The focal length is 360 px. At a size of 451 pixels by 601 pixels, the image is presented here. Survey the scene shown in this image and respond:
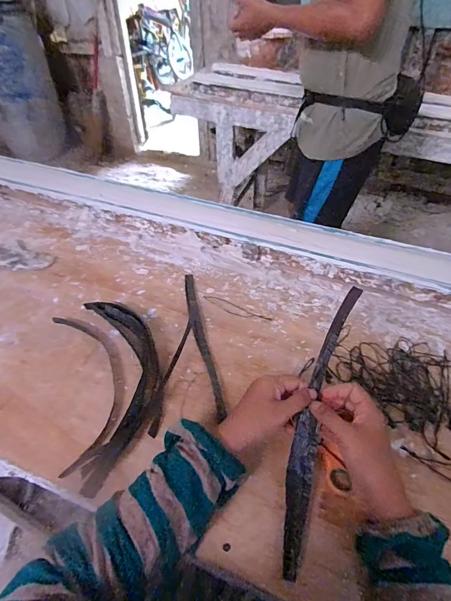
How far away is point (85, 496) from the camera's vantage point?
0.419m

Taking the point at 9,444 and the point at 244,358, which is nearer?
the point at 9,444

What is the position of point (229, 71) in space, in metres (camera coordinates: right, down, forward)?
(0.017, -0.959, 1.524)

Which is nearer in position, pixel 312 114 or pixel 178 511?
pixel 178 511

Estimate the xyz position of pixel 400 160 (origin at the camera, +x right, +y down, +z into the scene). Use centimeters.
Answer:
(107.5, -86.1, 223.4)

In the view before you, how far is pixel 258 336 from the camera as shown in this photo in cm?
59.2

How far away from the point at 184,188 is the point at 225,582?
246.7 cm

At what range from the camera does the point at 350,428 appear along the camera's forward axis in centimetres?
39.2

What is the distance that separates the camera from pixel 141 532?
356 millimetres

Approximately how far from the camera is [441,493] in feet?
1.438

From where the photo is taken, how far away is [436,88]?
1.493m

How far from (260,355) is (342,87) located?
79.2cm

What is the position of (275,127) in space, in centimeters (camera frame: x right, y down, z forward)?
(19.2, -66.7, 140.1)

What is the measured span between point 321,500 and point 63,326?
18.10 inches

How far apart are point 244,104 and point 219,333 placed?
114.8 centimetres

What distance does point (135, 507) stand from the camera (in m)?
0.364

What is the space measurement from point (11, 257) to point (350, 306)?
0.651 metres

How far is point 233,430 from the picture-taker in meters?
0.415

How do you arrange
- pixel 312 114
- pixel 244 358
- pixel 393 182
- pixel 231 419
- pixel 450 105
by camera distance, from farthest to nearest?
pixel 393 182 > pixel 450 105 > pixel 312 114 > pixel 244 358 > pixel 231 419

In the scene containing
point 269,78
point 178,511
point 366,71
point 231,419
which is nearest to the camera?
point 178,511

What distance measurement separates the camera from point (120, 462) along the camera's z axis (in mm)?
446

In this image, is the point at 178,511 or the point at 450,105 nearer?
the point at 178,511

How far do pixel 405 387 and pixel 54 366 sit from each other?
1.703 feet
